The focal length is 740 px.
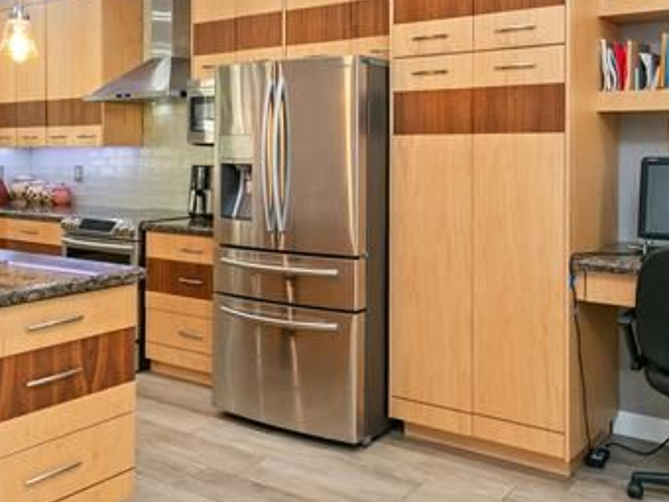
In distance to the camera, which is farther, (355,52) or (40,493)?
(355,52)

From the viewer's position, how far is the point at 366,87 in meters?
3.39

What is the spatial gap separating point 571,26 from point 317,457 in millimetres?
2207

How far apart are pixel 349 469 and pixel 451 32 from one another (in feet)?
6.50

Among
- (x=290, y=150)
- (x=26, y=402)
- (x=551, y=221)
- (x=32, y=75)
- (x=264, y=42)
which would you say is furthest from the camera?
(x=32, y=75)

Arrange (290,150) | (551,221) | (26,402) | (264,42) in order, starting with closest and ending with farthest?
(26,402)
(551,221)
(290,150)
(264,42)

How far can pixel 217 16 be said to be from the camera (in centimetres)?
455

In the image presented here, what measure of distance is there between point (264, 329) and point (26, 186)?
3.31 m

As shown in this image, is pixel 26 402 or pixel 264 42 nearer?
pixel 26 402

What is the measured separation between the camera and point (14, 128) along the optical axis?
6.06 m

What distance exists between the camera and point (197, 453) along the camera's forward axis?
3606 millimetres

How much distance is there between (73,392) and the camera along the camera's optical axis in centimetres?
267

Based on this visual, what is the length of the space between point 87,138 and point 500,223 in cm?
349

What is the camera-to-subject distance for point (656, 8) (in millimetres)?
2895

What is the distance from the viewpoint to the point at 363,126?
3389mm

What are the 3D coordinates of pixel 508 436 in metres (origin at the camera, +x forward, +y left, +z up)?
(3.23, -0.76, -0.78)

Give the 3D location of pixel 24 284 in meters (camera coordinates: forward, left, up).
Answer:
(2.54, 0.97, -0.09)

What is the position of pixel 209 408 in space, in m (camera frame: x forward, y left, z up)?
(4.23, 0.64, -0.82)

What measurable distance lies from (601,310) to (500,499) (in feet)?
3.03

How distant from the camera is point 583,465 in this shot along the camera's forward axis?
3.25 m

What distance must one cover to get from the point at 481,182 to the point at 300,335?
1159 mm

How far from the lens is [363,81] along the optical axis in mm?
3370

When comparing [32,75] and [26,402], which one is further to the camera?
[32,75]
